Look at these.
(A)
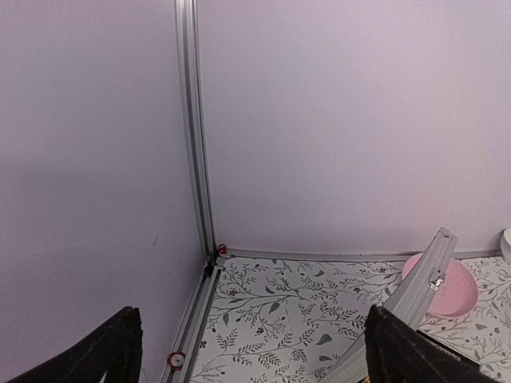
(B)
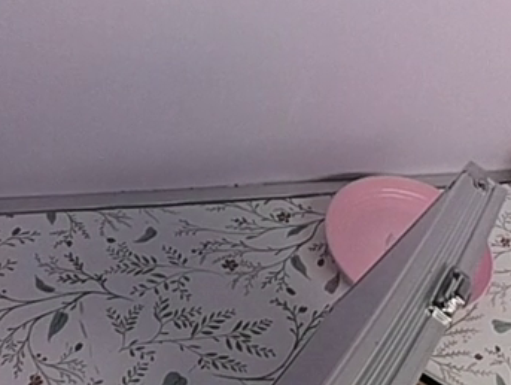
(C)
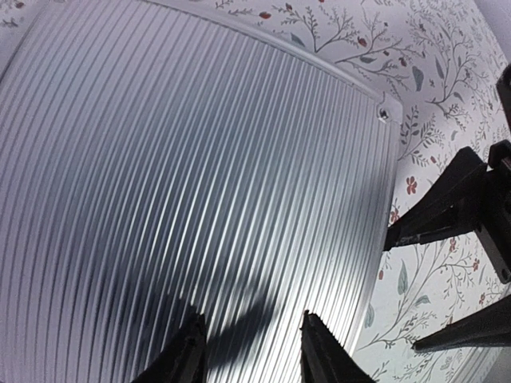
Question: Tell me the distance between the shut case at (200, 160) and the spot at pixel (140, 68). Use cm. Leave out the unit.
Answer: 4.5

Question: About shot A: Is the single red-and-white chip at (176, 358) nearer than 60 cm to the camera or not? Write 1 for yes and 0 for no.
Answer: 1

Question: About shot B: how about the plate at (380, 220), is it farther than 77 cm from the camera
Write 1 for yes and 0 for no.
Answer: 0

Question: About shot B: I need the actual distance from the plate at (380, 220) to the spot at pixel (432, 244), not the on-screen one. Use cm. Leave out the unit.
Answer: 34.1

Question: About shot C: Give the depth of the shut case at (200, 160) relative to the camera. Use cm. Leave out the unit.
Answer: 9.9

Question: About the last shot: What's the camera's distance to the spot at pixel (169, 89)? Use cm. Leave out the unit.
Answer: 9.8

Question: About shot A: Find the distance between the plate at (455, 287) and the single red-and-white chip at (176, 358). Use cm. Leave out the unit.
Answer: 61.6

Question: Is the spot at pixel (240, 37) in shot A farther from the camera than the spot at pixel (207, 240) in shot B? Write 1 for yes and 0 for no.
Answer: 0

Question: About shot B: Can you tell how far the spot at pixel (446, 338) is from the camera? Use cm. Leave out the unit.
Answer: 47.5

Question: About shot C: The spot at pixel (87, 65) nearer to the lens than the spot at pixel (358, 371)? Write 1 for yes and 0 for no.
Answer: 0

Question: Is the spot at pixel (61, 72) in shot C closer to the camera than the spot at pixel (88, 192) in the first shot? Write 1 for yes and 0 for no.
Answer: 1

